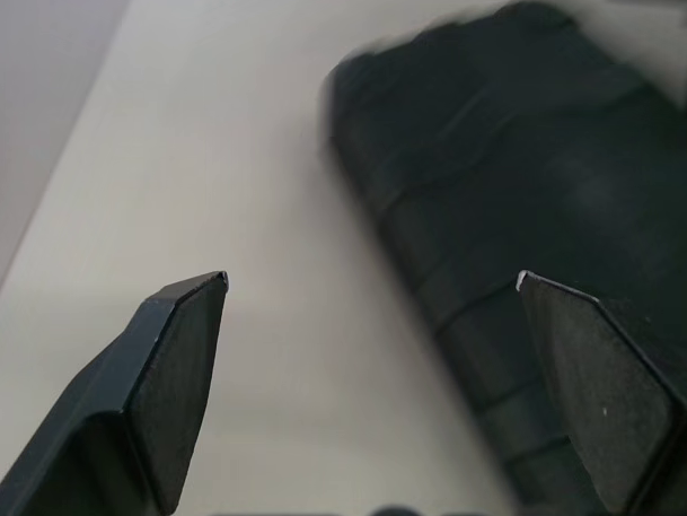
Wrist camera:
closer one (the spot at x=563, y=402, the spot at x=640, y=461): the spot at x=640, y=461
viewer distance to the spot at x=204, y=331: 3.4 in
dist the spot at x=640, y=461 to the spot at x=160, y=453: 2.8 in
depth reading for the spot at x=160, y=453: 2.6 in
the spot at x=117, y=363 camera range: 2.5 in
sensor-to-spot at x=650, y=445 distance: 2.4 in
